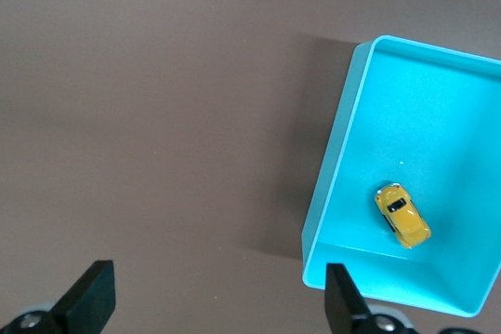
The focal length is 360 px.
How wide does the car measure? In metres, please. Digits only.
0.043

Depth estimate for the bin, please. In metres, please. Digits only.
0.420

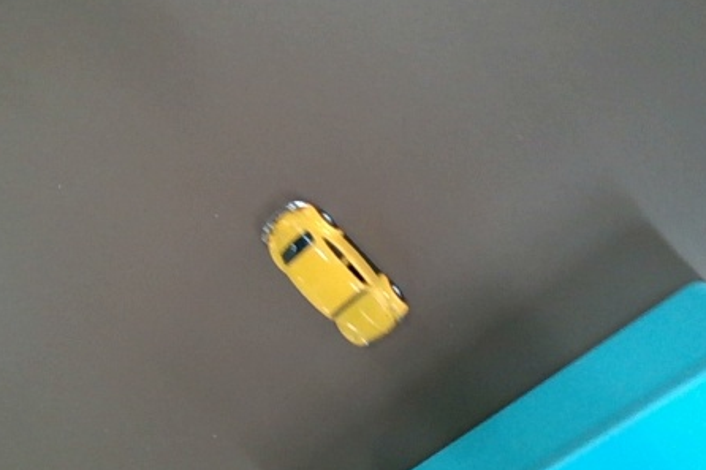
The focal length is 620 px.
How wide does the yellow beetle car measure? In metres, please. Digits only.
0.049

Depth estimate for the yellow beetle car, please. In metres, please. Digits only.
0.405

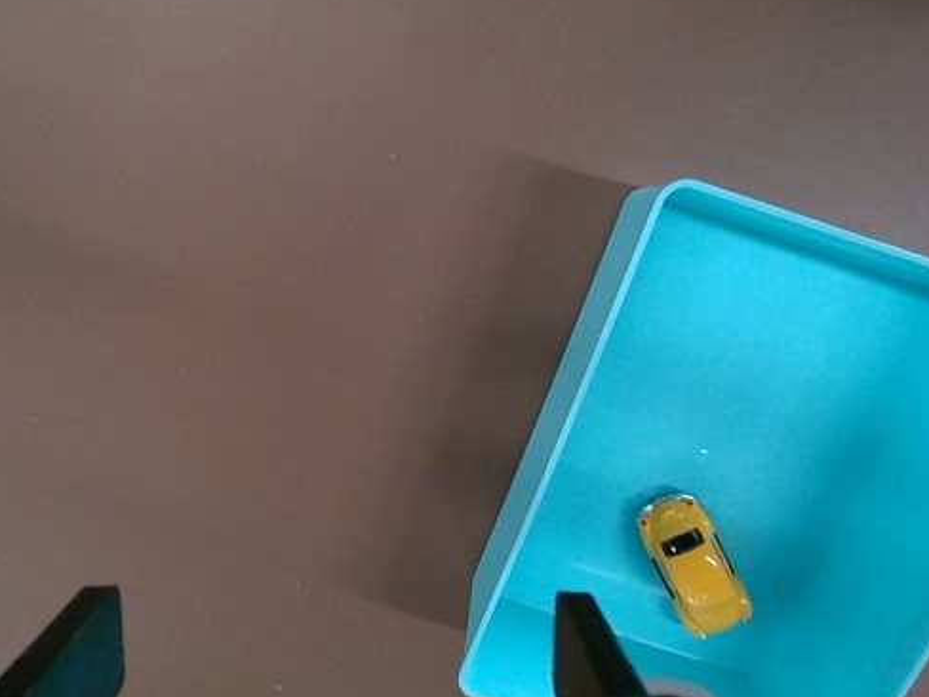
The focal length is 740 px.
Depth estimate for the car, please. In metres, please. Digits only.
0.477

